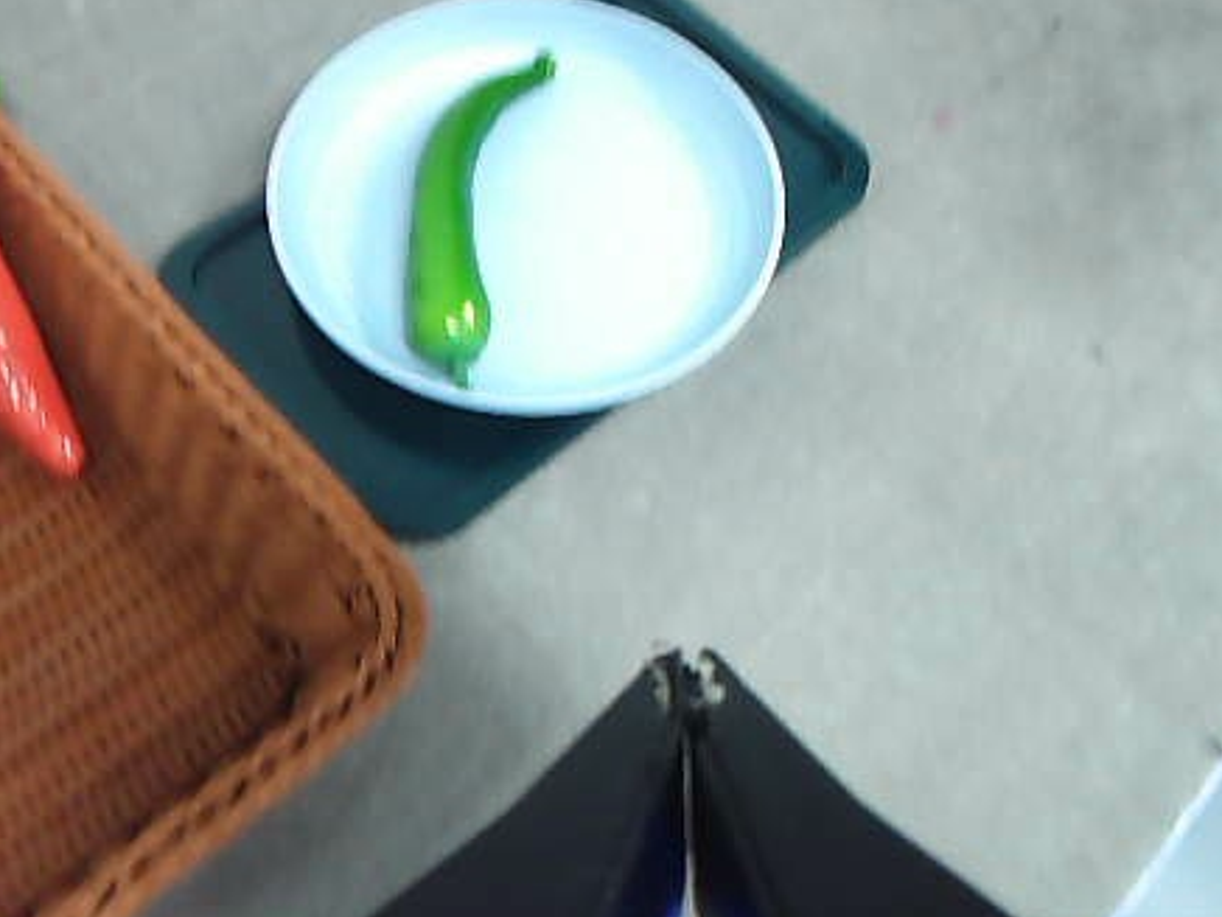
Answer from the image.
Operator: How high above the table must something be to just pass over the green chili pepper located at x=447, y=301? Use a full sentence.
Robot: Measured up from the table, the highest point of the green chili pepper located at x=447, y=301 is at 2.8 centimetres.
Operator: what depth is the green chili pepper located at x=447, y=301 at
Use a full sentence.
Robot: In camera coordinates, the green chili pepper located at x=447, y=301 has a depth of 47.5 centimetres.
